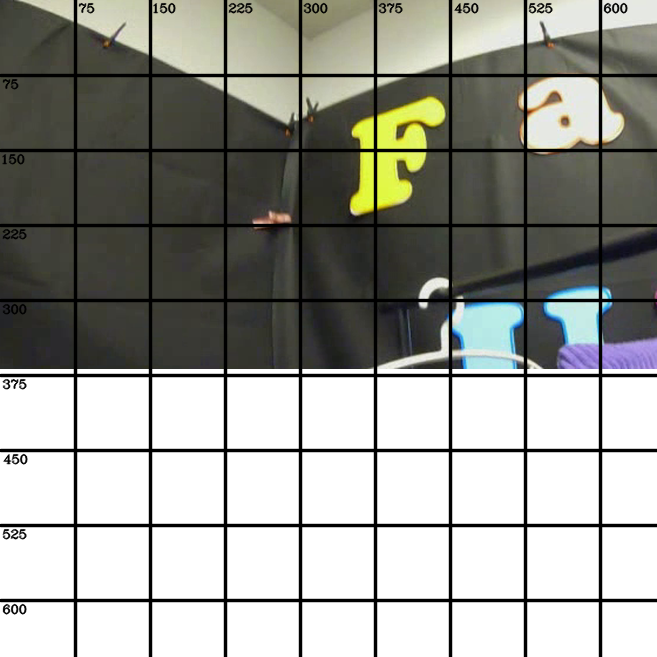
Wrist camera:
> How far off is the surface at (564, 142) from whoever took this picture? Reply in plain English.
Around 68 centimetres.
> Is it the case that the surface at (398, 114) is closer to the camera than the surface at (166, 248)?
no
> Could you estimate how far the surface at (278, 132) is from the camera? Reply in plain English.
135 centimetres or so.
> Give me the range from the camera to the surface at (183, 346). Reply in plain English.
Roughly 79 centimetres from the viewpoint.
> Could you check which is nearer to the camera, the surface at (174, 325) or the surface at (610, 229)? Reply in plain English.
The surface at (610, 229) is nearer.
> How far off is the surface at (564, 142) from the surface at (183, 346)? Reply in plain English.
Roughly 102 centimetres in a straight line.
